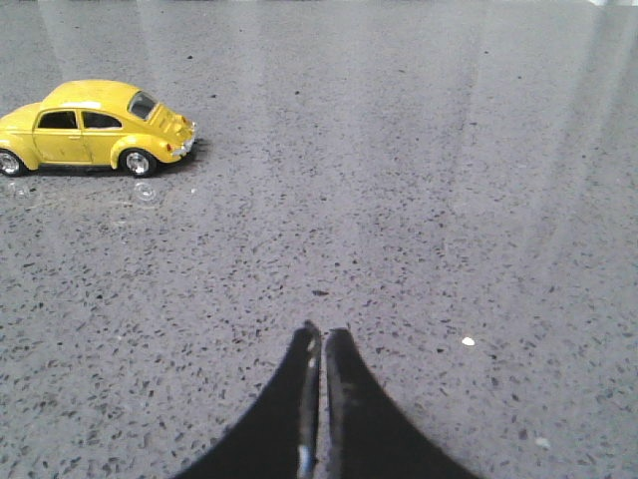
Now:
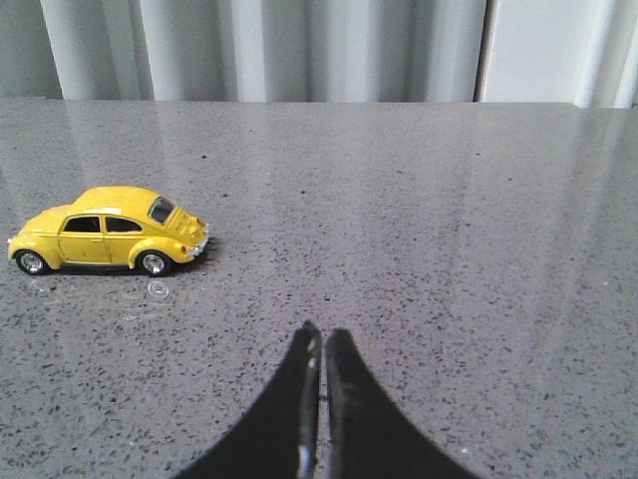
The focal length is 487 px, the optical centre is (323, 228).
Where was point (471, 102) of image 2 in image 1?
[479, 0]
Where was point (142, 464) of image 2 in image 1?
[131, 356]
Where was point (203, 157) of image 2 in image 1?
[189, 57]
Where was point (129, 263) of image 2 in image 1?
[111, 163]
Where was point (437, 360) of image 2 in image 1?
[437, 257]
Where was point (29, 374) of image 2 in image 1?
[10, 273]
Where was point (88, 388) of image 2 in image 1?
[72, 286]
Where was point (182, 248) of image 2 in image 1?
[167, 147]
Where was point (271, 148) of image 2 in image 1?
[263, 48]
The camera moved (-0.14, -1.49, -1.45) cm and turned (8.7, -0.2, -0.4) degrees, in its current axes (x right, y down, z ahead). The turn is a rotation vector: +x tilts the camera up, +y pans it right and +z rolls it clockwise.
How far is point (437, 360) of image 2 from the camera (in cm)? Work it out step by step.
Same point in image 1: (437, 257)
Lens distortion: small
Corrected for the turn = (437, 257) rotated by (-8.7, 0.2, 0.4) degrees = (441, 333)
Disparity in y = 333 - 360 = -27 px
Pixels from centre = 333 - 228 = 105 px
Depth = (focal length * move down - pixels from centre * move ahead) / disparity = (487 * (-1.49) - 105 * (-1.45)) / (-27) = (-725.63 - (-152.25)) / (-27) = -573.38 / (-27) = 21.2 cm
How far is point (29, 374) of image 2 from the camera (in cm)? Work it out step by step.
Same point in image 1: (10, 273)
Lens distortion: small
Corrected for the turn = (10, 273) rotated by (-8.7, 0.2, 0.4) degrees = (4, 347)
Disparity in y = 347 - 374 = -27 px
Pixels from centre = 347 - 228 = 119 px
Depth = (focal length * move down - pixels from centre * move ahead) / disparity = (487 * (-1.49) - 119 * (-1.45)) / (-27) = (-725.63 - (-172.55)) / (-27) = -553.08 / (-27) = 20.5 cm
